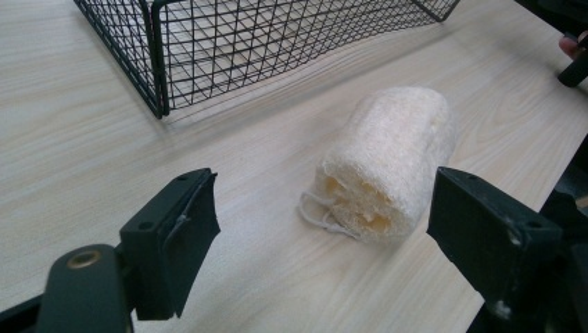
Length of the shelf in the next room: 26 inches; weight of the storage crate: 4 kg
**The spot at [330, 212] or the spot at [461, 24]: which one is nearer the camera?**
The spot at [330, 212].

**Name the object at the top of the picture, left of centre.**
A black wire basket

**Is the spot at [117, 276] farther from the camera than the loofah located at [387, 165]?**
No.

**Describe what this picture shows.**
A black gripper is open around a pale, cylindrical loofah with a string loop on a light wood-grain table, with a black wire basket behind it.

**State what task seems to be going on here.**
The gripper seems to be about to pick up the loofah, perhaps to put it in the wire basket.

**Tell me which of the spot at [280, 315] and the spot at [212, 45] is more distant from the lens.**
The spot at [212, 45].

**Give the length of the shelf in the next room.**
26 inches

